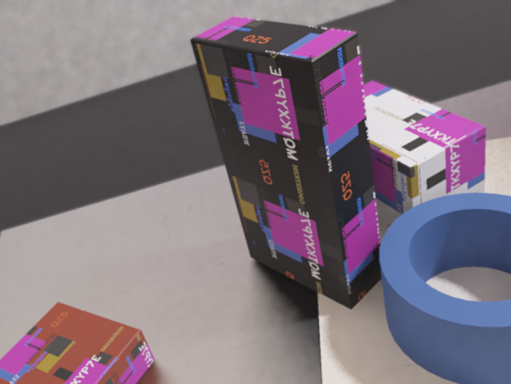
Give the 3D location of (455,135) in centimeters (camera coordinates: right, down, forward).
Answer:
(12.9, -3.6, 37.6)

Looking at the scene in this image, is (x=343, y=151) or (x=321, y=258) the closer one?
(x=343, y=151)

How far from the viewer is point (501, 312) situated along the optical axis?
288 mm

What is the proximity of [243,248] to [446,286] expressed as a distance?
151mm

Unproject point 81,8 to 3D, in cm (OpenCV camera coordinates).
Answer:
(-79.4, -83.4, 265.9)

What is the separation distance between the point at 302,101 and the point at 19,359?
0.232 metres

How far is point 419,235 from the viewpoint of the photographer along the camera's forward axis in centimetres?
35.3

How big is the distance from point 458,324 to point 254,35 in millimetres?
184

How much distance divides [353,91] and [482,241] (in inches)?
5.41

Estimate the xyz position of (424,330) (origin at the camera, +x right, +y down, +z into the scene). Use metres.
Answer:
(0.088, 0.072, 0.306)

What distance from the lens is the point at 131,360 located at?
35.4 centimetres

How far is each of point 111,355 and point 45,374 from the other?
40 millimetres

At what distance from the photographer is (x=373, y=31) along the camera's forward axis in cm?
281.4

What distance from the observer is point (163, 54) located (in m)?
2.876

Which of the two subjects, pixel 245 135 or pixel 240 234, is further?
pixel 240 234

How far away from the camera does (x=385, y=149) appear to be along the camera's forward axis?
0.380 m

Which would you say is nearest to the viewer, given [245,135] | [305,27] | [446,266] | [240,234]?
[305,27]

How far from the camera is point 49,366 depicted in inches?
13.69

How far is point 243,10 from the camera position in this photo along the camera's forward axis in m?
2.887

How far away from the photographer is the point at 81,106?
2.806m

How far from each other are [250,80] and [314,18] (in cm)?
284.0

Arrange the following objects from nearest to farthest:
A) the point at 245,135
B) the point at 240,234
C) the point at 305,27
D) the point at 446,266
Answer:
the point at 305,27, the point at 245,135, the point at 446,266, the point at 240,234
